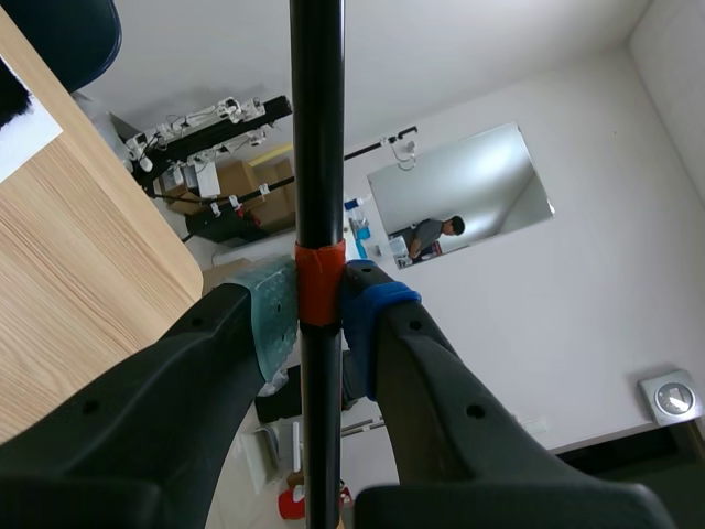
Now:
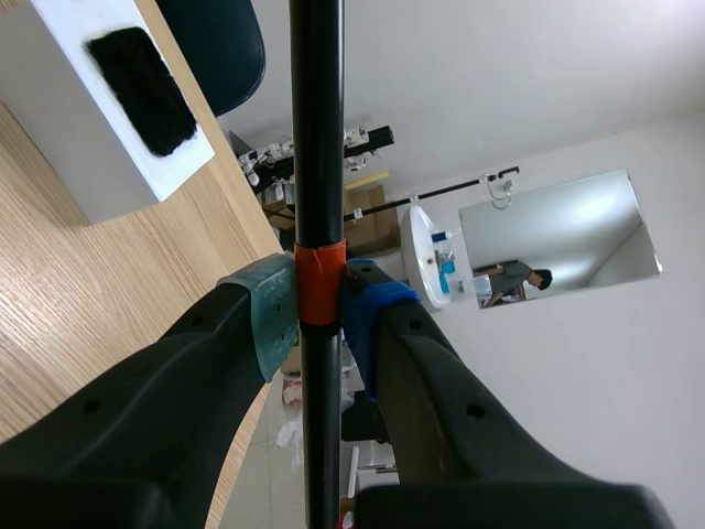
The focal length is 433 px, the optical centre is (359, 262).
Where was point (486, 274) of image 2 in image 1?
[400, 236]
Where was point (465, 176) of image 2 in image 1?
[368, 141]
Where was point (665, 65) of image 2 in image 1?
[539, 19]
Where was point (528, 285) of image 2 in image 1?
[443, 239]
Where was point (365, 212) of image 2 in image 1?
[271, 186]
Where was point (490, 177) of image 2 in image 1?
[391, 139]
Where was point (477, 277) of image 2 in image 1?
[392, 239]
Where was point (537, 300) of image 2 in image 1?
[452, 253]
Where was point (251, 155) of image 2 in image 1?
[140, 139]
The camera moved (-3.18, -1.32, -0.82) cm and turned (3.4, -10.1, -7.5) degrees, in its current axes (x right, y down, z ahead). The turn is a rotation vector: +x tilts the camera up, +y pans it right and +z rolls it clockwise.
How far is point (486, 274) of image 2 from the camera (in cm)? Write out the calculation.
Same point in image 1: (400, 236)
Lens distortion: small
Without the rotation = (400, 236) rotated by (-3.4, 10.1, 7.5) degrees = (480, 272)
Disparity in x = 480 − 486 = -6 px, too small to triangulate
Estimated depth ≈ 257.6 cm
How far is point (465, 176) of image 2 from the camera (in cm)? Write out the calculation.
Same point in image 1: (368, 141)
Lens distortion: small
Without the rotation = (368, 141) rotated by (-3.4, 10.1, 7.5) degrees = (459, 173)
Disparity in x = 459 − 465 = -6 px, too small to triangulate
Estimated depth ≈ 266.5 cm
